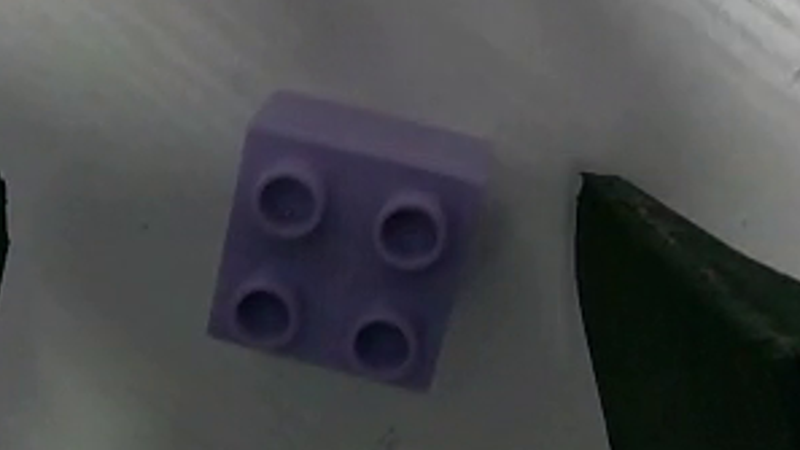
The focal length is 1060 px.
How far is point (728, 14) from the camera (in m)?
0.14
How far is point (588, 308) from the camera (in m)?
0.14
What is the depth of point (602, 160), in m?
0.15
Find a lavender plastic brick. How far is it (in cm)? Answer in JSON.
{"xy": [356, 203], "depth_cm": 13.6}
